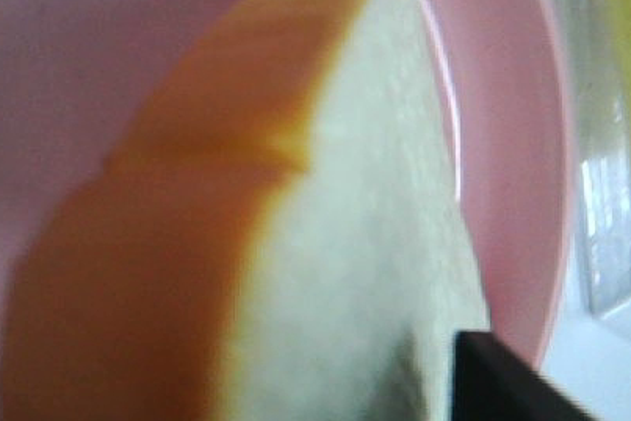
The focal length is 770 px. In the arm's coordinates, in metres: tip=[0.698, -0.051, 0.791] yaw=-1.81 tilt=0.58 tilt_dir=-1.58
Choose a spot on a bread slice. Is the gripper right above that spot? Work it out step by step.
Bread slice: pixel (235, 313)
Going straight down, the gripper lands at: (171, 290)
Offset right in the picture ≈ -0.035 m (as if seen from straight overhead; perspective puts the point's pixel right of the landing spot)
Offset up in the picture ≈ 0.036 m (as if seen from straight overhead; perspective puts the point's pixel below the landing spot)
Picture right, in the arm's axes = (cos(yaw), sin(yaw)) = (cos(-1.81), sin(-1.81)) = (-0.237, -0.972)
Picture up, in the arm's axes = (-sin(yaw), cos(yaw)) = (0.972, -0.237)
Move = offset right × picture right + offset up × picture up = -0.035 × (-0.237, -0.972) + 0.036 × (0.972, -0.237) = (0.043, 0.025) m
Goal = tip + move = (0.698, -0.051) + (0.043, 0.025) = (0.741, -0.026) m
Distance to move = √(0.043² + 0.025²) = 0.050 m
Lined up (within 0.02 m)? 0.050 ≥ 0.02, so no
